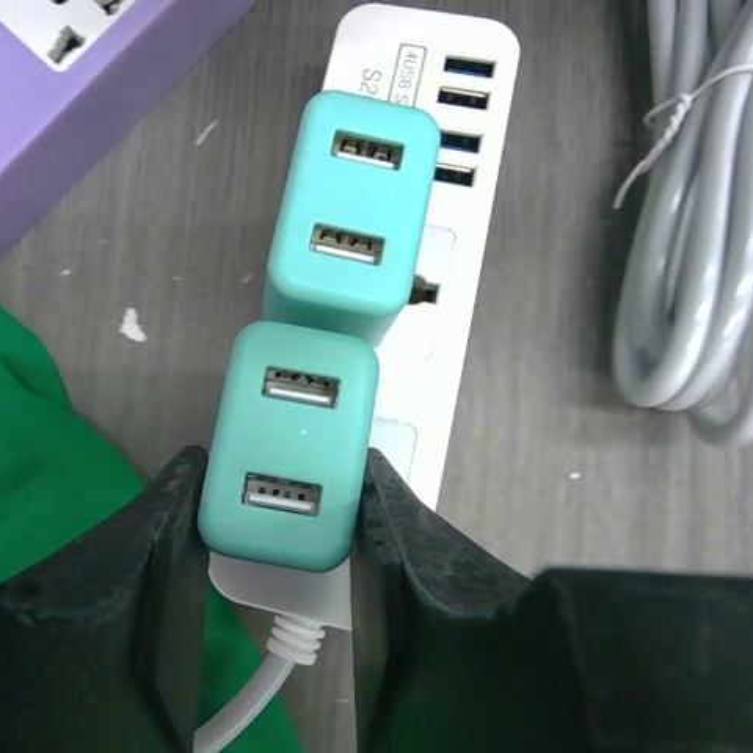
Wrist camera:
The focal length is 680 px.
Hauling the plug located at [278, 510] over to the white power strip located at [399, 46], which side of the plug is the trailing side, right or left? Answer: Left.
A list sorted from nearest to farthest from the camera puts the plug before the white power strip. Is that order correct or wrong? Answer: Correct.
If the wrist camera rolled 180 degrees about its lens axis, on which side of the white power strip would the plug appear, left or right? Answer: Right.
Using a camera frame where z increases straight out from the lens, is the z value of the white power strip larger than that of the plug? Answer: Yes.
